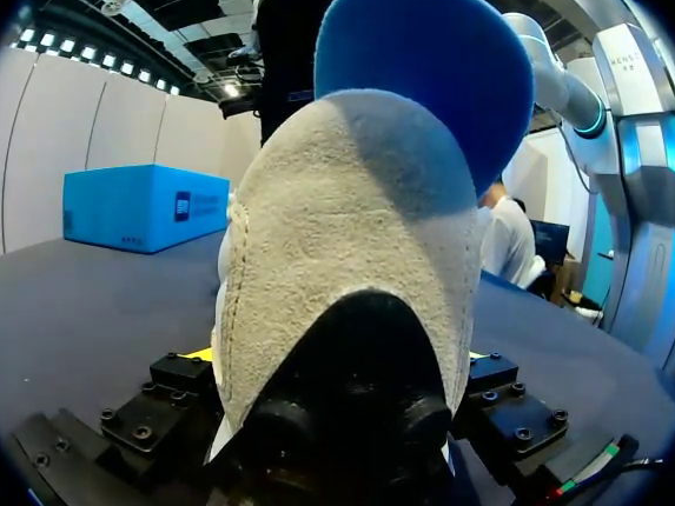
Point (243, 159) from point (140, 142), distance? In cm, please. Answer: Looks like 115.5 centimetres.
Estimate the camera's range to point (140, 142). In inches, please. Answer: Somewhere near 61.7 inches.
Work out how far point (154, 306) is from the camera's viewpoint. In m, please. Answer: 0.173 metres.
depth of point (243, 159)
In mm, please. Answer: The camera is 2434 millimetres from point (243, 159).
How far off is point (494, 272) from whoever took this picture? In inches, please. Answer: I'd say 31.6 inches.
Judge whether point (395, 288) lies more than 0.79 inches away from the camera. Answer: yes
